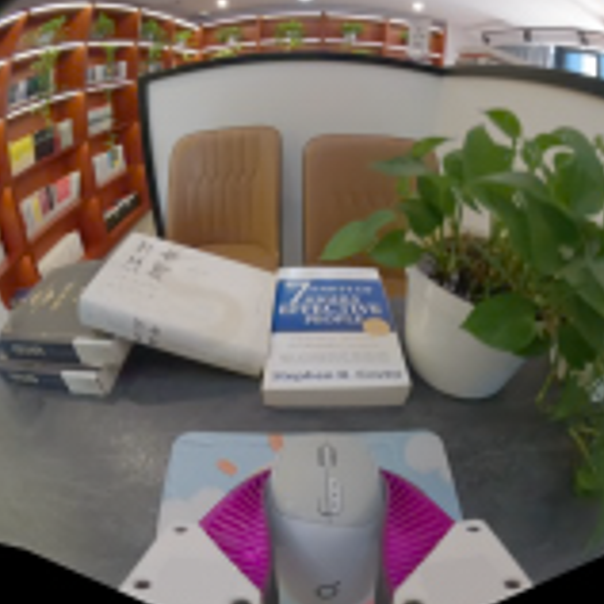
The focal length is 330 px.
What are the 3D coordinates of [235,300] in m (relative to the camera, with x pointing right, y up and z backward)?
(-0.076, 0.003, -0.374)

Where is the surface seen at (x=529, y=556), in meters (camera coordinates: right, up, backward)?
(0.194, -0.210, -0.167)

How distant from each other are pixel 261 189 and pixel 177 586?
115.2 centimetres

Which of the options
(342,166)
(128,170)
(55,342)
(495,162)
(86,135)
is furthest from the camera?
(128,170)

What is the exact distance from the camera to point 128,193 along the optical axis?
2.738 m

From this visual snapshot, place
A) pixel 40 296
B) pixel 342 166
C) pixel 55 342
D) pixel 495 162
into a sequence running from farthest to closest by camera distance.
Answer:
pixel 342 166 > pixel 40 296 > pixel 55 342 > pixel 495 162

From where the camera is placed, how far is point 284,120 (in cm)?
110.1

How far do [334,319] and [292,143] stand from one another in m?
0.996

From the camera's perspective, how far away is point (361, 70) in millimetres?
973

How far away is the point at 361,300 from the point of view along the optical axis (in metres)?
0.404

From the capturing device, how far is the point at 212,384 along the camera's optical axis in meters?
0.340

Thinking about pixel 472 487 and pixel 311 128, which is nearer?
pixel 472 487

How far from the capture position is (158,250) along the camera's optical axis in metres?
0.392

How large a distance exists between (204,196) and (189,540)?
3.867 ft

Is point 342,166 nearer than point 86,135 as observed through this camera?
Yes

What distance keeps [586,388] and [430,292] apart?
0.175 meters

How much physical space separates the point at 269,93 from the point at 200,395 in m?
1.118

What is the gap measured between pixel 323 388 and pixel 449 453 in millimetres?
136

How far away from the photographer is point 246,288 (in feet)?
1.307

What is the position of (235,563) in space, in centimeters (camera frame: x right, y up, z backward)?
(-2.1, -7.4, -7.3)

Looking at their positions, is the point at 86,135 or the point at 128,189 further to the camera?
the point at 128,189

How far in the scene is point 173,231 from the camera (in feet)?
3.846

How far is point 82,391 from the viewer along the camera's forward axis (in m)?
0.321
